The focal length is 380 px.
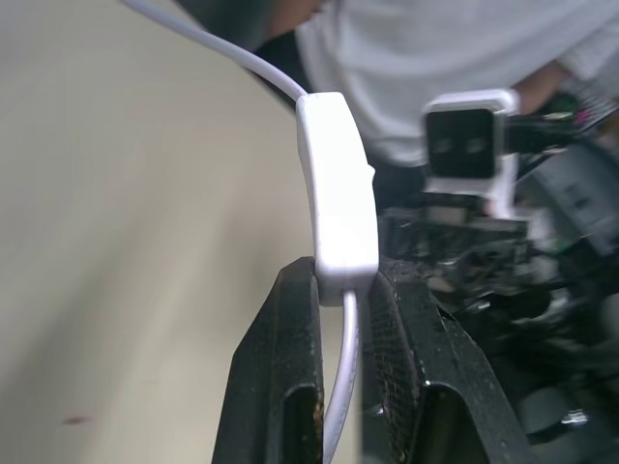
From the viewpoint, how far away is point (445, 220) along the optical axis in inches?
8.28

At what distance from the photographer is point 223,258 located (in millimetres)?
277

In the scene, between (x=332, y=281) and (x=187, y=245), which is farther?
(x=187, y=245)

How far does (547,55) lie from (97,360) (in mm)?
645

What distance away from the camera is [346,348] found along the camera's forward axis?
8.3 centimetres

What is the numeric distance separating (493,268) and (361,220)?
0.441 ft

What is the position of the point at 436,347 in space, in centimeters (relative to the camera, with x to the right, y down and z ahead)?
(2.2, 2.0, 6.5)

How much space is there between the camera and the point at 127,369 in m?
0.184

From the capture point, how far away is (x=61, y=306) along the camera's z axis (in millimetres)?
180

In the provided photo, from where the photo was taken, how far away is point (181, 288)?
235mm

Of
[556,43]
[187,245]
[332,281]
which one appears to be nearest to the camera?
[332,281]

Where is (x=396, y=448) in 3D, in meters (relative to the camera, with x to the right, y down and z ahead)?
(0.016, 0.040, 0.070)

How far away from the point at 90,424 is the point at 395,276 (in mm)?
154

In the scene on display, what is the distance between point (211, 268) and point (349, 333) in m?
0.194

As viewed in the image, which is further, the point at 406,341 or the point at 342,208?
the point at 342,208

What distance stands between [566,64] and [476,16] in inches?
6.21

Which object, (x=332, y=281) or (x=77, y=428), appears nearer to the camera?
(x=332, y=281)

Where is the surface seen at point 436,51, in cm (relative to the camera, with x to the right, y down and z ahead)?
(18.2, -26.0, 54.0)

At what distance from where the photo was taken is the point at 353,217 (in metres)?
0.089

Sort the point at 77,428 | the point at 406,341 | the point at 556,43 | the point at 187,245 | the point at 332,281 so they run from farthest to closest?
the point at 556,43
the point at 187,245
the point at 77,428
the point at 332,281
the point at 406,341

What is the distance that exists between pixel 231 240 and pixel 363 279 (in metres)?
0.220

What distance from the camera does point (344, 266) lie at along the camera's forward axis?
0.086 meters

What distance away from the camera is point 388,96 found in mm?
591
